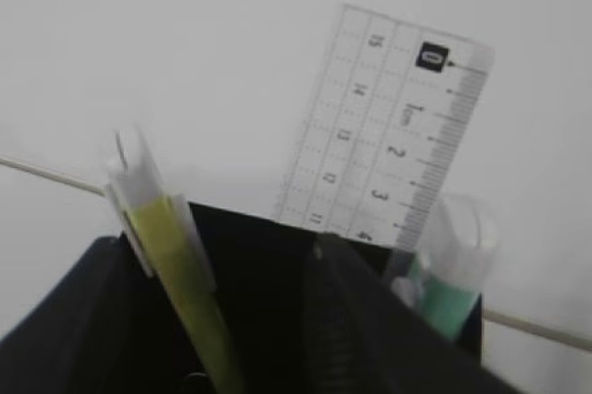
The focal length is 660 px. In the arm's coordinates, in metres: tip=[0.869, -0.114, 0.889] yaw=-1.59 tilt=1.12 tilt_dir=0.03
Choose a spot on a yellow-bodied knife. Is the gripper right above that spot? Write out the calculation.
Yellow-bodied knife: at (185, 277)
Spot straight below the gripper: (223, 331)
Error right in the image ≈ -0.007 m
Error up in the image ≈ 0.005 m
Image right, in the arm's axes = (cos(yaw), sin(yaw)) = (cos(-1.59), sin(-1.59)) = (-0.019, -1.000)
Image up, in the arm's axes = (-sin(yaw), cos(yaw)) = (1.000, -0.019)
Move = error right × image right + error up × image up = -0.007 × (-0.019, -1.000) + 0.005 × (1.000, -0.019) = (0.005, 0.007) m
Goal = tip + move = (0.869, -0.114) + (0.005, 0.007) = (0.874, -0.107) m
Distance to move = √(0.005² + 0.007²) = 0.009 m
Lined up (within 0.02 m)? 0.009 < 0.02, so yes
